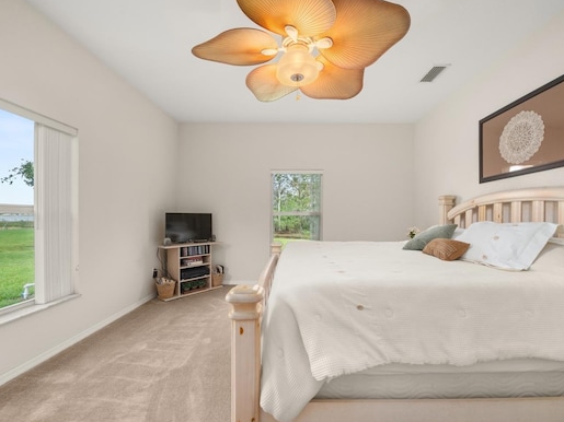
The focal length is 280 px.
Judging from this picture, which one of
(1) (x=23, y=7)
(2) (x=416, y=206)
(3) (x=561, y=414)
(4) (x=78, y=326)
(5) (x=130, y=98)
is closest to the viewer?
(3) (x=561, y=414)

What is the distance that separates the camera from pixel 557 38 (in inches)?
72.7

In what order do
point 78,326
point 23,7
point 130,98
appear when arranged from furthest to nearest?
point 130,98 > point 78,326 > point 23,7

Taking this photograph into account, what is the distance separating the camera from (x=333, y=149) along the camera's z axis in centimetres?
437

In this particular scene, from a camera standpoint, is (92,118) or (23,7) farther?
(92,118)

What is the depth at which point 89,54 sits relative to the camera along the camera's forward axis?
264 cm

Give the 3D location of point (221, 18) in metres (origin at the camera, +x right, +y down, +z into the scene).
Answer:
(-0.43, -1.40, 2.06)

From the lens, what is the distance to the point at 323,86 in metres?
1.84

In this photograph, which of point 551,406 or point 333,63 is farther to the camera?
point 333,63

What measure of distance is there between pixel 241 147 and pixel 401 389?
3915 mm

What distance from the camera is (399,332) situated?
44.4 inches

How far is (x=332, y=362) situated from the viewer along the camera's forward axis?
107cm

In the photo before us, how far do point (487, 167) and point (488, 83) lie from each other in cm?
81

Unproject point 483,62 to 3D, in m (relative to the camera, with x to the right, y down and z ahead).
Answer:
(1.89, -1.38, 2.49)

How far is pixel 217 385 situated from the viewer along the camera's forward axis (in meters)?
1.82

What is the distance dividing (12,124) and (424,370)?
2.97 metres

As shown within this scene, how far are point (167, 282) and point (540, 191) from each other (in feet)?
13.0

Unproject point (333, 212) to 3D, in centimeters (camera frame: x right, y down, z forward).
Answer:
(84, 3, 438)

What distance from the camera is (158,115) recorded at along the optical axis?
392 centimetres

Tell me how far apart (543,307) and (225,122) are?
4.28m

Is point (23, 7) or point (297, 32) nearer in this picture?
point (297, 32)

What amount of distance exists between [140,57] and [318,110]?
7.09 ft

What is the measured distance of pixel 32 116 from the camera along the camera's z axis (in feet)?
7.02
